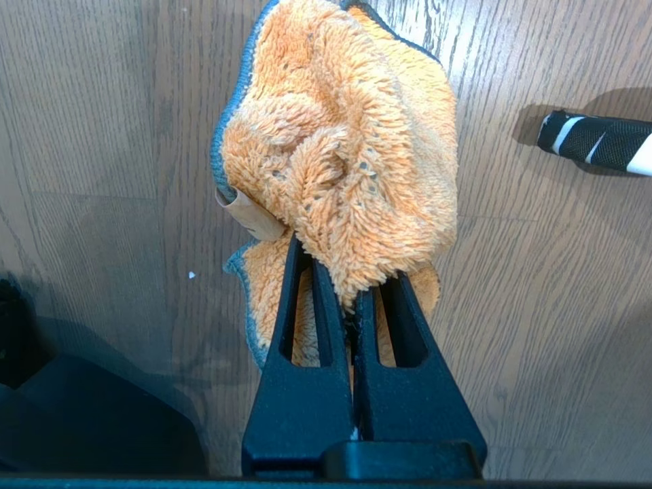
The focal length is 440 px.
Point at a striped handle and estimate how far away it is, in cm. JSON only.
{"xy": [599, 141], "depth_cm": 31.1}
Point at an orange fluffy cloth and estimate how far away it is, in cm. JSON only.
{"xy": [312, 83], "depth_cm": 12.8}
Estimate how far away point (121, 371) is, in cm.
51.4
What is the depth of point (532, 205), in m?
0.422
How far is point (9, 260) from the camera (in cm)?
46.1
